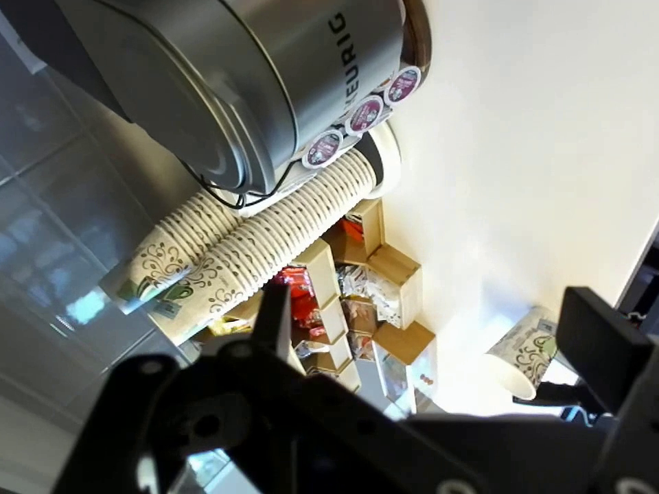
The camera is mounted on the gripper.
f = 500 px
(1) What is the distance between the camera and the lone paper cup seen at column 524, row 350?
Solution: approx. 68.9 centimeters
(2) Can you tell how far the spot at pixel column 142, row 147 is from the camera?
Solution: approx. 75.6 centimeters
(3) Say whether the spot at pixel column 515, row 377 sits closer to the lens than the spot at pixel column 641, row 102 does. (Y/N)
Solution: N
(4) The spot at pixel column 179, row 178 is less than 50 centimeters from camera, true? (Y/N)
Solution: N
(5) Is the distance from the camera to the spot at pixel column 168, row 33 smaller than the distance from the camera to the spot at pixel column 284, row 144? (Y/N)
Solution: Y
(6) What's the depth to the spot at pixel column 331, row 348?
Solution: approx. 112.9 centimeters
